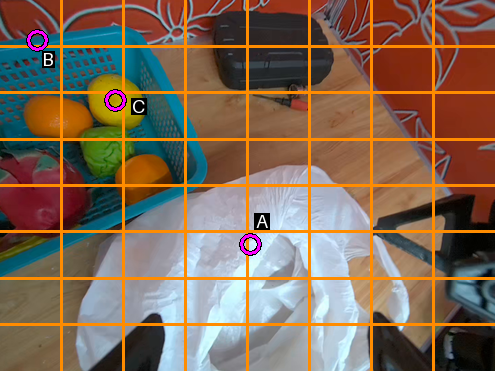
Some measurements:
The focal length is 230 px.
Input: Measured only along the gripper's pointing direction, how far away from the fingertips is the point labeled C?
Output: Approximately 11.9 in.
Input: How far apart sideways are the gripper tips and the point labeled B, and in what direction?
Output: Left: 11.5 in.
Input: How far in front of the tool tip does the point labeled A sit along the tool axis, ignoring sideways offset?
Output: Approximately 4.5 in.
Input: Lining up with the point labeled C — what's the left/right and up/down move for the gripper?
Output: Left: 8.5 in, then up: 2.0 in.
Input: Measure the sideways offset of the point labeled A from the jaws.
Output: Left: 0.4 in.
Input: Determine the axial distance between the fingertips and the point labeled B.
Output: Approximately 11.6 in.
